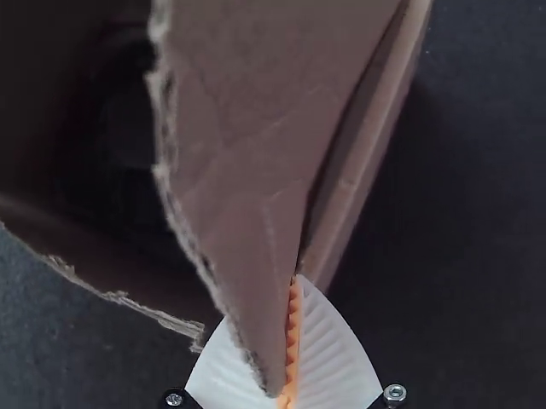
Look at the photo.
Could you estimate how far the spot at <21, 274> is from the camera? Its depth is about 23.5 centimeters.
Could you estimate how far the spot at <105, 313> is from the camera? Its depth is about 22.1 centimeters.
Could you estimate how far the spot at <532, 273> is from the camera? Its depth is about 18.6 centimeters.
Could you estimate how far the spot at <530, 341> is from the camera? Its depth is about 18.2 centimeters.
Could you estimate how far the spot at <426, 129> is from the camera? Its depth is about 20.3 centimeters.
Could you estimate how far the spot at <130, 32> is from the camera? Its depth is about 21.1 centimeters.
